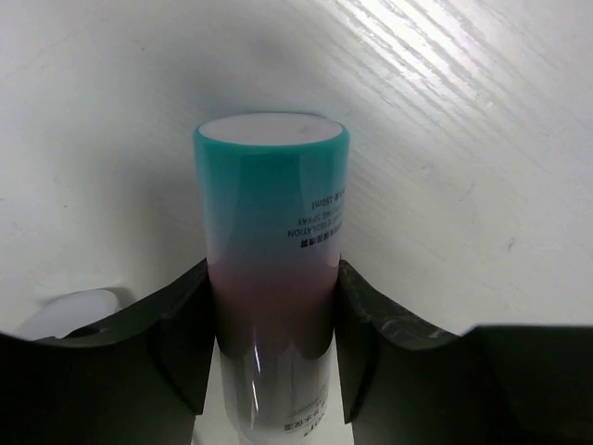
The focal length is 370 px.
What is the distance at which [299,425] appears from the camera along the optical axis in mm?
134

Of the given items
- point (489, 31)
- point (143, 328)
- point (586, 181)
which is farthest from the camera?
point (586, 181)

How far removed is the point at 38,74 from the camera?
12.0cm

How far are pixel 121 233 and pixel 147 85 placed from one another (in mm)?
60

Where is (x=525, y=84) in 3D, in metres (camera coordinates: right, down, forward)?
(0.077, -0.046, 0.118)

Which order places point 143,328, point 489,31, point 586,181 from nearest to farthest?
point 143,328, point 489,31, point 586,181

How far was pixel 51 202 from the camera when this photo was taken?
5.59 inches

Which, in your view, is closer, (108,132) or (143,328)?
(143,328)

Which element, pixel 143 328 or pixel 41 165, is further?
pixel 41 165

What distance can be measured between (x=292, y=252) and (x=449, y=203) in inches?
2.84

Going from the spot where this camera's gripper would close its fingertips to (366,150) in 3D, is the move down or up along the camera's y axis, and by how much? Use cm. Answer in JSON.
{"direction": "up", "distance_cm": 4.4}

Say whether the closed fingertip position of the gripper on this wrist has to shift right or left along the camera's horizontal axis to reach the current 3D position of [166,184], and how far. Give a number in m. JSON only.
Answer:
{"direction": "left", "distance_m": 0.041}

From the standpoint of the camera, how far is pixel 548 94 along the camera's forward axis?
11.9 cm

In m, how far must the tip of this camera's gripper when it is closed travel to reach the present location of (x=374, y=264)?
0.041

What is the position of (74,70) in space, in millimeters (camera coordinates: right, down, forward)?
(-71, -51, 119)

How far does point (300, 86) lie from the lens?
120 millimetres

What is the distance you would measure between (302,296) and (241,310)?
0.019 m

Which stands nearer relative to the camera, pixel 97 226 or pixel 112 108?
pixel 112 108

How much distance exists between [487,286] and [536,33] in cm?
9.6

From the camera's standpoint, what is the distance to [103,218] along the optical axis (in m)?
0.144

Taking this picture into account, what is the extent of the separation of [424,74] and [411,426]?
4.08 inches

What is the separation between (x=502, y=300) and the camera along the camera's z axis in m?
0.158

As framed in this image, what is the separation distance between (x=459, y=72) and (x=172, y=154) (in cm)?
10.1

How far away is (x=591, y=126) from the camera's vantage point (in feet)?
0.405

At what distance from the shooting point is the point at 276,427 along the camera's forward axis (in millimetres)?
131

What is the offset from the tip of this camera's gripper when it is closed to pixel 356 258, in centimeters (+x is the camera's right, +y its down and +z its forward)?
(3.3, -0.4, 0.1)

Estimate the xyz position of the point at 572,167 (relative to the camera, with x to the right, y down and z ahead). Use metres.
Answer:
(0.102, -0.021, 0.130)
